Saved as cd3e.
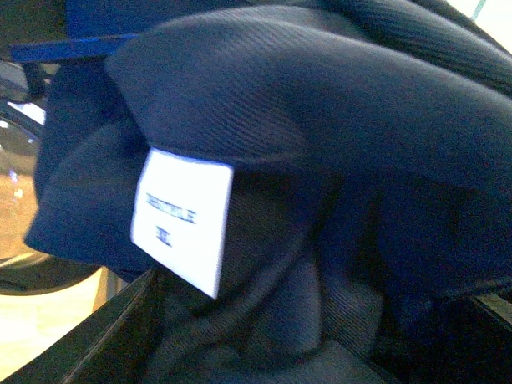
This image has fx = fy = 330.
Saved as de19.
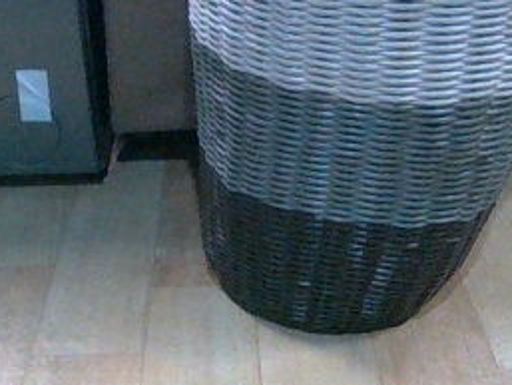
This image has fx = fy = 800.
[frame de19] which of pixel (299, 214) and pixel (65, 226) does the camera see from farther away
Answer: Pixel (65, 226).
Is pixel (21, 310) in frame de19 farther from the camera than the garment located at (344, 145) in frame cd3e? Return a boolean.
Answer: True
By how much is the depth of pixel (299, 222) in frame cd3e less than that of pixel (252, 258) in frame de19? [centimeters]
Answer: 78.3 cm.
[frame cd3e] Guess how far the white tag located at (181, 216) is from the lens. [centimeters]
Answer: 7.3 cm.
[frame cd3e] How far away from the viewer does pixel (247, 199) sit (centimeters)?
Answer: 6.8 cm.
